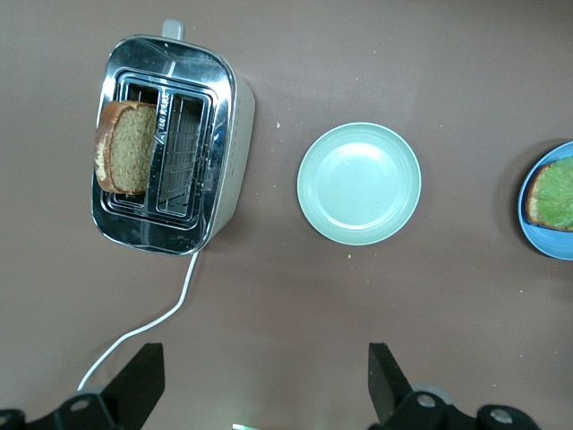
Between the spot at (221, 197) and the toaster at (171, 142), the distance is 8.7 cm.
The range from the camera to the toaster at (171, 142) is 41.0 cm.
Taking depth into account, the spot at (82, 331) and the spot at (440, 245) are 67.7 cm apart.
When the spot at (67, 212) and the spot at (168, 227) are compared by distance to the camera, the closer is the spot at (168, 227).
